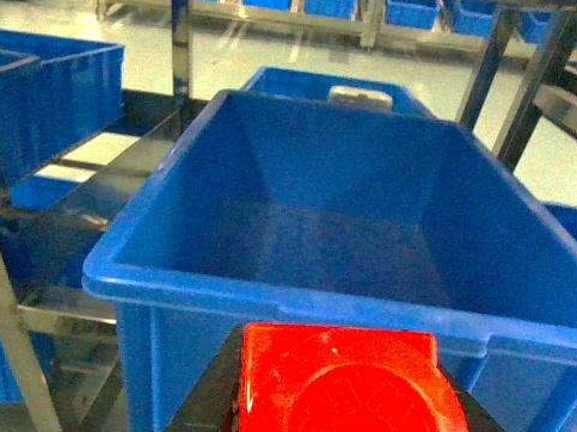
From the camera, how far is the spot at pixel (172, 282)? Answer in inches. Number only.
10.8
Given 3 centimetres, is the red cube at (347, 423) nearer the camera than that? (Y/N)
N
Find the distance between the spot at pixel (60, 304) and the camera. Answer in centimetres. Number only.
50.4
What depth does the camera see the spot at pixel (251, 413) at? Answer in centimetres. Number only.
6.4
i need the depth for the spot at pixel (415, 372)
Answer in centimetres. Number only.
6.8
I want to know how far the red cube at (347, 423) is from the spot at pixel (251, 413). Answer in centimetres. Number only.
1.3
